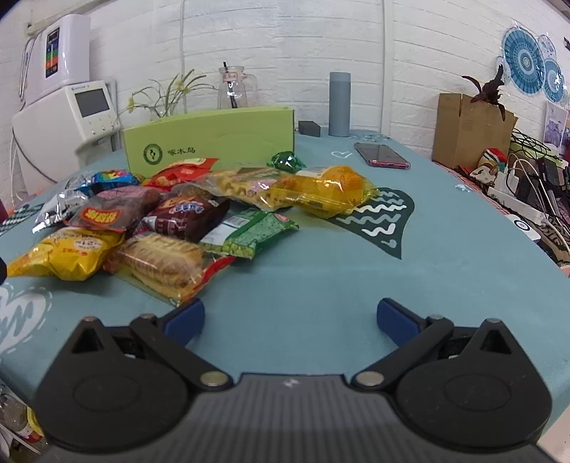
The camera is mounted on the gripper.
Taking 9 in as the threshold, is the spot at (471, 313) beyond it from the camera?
no
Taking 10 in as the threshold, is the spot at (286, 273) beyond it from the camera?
no
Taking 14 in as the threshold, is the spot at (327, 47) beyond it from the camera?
yes
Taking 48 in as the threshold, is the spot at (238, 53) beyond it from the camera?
no
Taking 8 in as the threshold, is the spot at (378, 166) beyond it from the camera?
yes
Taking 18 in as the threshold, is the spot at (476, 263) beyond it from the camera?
no
